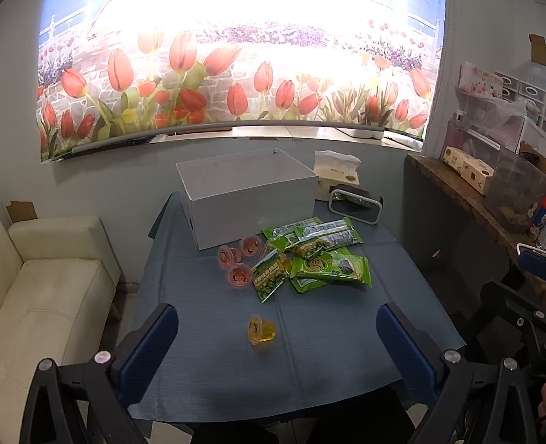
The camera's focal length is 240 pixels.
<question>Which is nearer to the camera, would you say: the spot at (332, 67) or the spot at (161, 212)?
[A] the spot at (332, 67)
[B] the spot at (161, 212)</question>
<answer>A</answer>
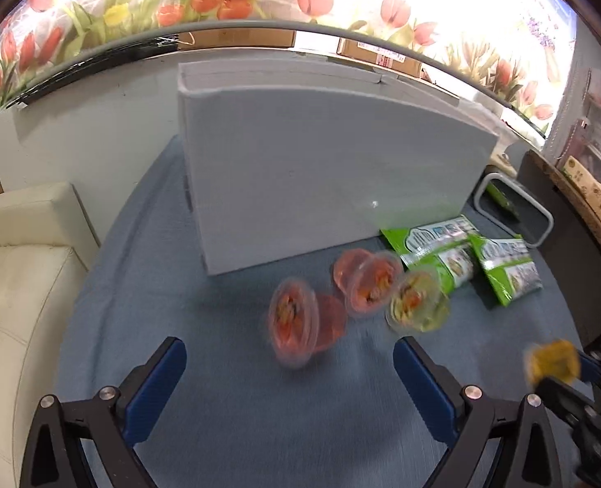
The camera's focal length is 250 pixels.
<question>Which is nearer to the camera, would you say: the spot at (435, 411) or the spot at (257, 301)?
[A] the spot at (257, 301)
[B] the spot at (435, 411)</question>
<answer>B</answer>
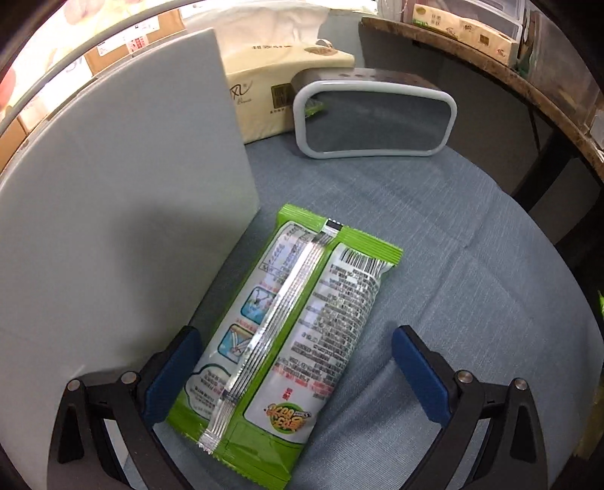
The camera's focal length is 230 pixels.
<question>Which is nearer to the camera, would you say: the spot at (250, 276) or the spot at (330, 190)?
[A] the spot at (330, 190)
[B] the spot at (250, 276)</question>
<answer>B</answer>
